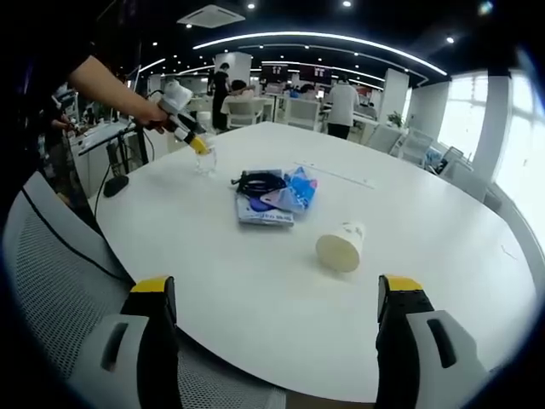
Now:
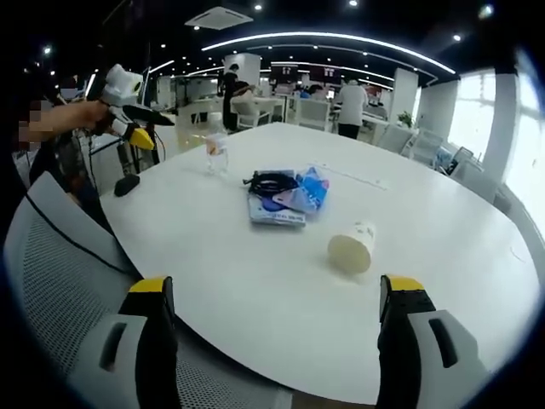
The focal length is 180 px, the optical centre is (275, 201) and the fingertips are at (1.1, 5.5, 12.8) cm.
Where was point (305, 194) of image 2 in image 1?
[293, 194]
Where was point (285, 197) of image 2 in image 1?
[273, 197]
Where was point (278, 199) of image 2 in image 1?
[266, 199]
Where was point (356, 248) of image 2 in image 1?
[344, 247]
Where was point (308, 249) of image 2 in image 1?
[296, 249]
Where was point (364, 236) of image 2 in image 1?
[353, 236]
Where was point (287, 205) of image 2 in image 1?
[275, 205]
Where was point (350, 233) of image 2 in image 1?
[338, 233]
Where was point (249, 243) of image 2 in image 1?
[238, 243]
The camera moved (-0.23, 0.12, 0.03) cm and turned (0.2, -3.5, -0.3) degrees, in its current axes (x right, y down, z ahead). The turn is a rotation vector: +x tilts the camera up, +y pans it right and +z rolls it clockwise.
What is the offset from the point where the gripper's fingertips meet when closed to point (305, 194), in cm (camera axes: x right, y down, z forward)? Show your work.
Match in image 1: (293, 194)
Lens distortion: small
Corrected for the turn = (293, 194) rotated by (-0.2, 3.5, 0.3) degrees = (304, 195)
Shift in x = 304 − 305 = -1 px, too small to triangulate
Depth by eye ≈ 35.2 cm
Right of the camera = (x − centre x) × depth ÷ focal length = (305 − 275) × 35.2 ÷ 180 = 5.9 cm
Down from the camera = (y − centre y) × depth ÷ focal length = (194 − 201) × 35.2 ÷ 180 = -1.4 cm
From the fingertips = (right, down, depth) − fingertips = (5.9, -1.4, 35.2) − (1.1, 5.5, 12.8) = (4.8, -6.9, 22.4) cm
Would closing now pinch that exact spot? no
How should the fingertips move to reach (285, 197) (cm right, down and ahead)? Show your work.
Match in image 1: (273, 197)
Lens distortion: small
Corrected for the turn = (273, 197) rotated by (-0.2, 3.5, 0.3) degrees = (284, 198)
Shift in x = 284 − 285 = -1 px, too small to triangulate
Depth by eye ≈ 38.2 cm
Right of the camera = (x − centre x) × depth ÷ focal length = (285 − 275) × 38.2 ÷ 180 = 2.1 cm
Down from the camera = (y − centre y) × depth ÷ focal length = (197 − 201) × 38.2 ÷ 180 = -0.8 cm
From the fingertips = (right, down, depth) − fingertips = (2.1, -0.8, 38.2) − (1.1, 5.5, 12.8) = (1.0, -6.3, 25.4) cm
Would closing now pinch that exact spot? no
